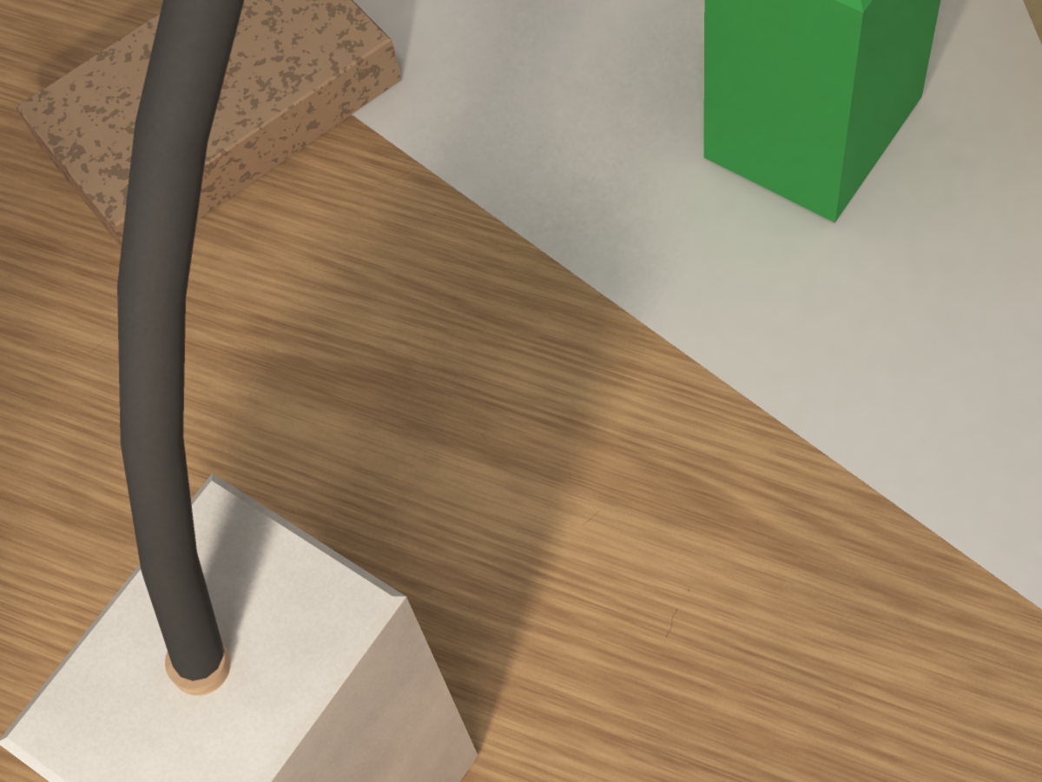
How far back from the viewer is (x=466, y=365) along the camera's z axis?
0.553m

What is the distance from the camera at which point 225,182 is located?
582mm

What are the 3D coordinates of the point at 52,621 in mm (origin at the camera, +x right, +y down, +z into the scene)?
(-145, 71, 527)

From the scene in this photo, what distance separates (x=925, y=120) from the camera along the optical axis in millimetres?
579

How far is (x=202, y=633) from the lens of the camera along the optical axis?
348mm

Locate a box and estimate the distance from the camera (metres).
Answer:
(259, 109), 0.577 metres

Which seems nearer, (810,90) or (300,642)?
(300,642)

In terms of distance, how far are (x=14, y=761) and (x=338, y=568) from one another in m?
0.188

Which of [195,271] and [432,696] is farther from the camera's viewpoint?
[195,271]

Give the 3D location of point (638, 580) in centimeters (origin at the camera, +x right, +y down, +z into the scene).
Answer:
(3.6, 5.7, 51.5)

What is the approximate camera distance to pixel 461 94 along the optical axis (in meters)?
0.602

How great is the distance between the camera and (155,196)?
0.262 metres

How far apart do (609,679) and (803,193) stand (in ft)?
0.570

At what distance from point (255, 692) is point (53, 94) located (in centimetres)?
29.9

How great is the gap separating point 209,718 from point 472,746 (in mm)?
136

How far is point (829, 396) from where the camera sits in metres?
0.536

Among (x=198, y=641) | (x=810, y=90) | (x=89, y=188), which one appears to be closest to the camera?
(x=198, y=641)

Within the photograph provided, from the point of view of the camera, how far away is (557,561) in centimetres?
52.0
